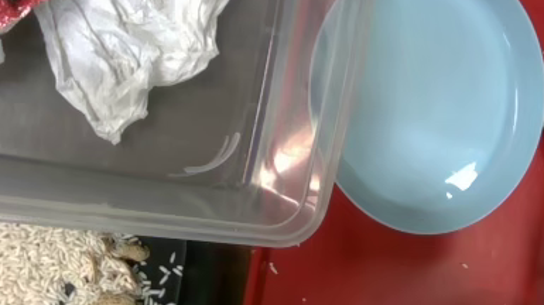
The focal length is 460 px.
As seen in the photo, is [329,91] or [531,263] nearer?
[329,91]

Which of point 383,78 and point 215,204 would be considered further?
point 383,78

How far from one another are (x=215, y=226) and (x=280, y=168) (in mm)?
57

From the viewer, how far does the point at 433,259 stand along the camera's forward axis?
323 mm

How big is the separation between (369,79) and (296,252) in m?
0.123

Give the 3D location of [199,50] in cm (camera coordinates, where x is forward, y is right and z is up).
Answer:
(25.7, -3.9, 5.6)

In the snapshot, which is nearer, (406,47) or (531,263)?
(406,47)

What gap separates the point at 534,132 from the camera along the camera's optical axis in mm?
321

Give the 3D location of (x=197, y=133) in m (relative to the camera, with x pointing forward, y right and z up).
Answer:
(0.273, -0.043, 0.011)

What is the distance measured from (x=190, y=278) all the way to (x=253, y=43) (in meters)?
0.146

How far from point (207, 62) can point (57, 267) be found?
13.8 centimetres

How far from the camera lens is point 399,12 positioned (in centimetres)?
30.5

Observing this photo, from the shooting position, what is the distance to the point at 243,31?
27.9 centimetres

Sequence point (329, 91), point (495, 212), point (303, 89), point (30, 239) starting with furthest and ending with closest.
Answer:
point (495, 212)
point (30, 239)
point (303, 89)
point (329, 91)

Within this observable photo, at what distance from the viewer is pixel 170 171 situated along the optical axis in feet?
0.882

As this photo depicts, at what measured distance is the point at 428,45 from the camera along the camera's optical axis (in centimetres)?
31.3

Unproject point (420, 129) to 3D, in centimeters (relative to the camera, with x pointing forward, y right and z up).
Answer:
(31.4, 10.4, 1.6)

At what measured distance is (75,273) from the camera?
25.6 cm

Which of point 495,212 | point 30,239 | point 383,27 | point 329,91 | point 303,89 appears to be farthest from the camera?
point 495,212

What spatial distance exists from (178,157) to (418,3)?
18.9 cm

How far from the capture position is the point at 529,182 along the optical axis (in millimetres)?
344

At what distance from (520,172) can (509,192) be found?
0.059 feet

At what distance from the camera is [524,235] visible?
1.133ft
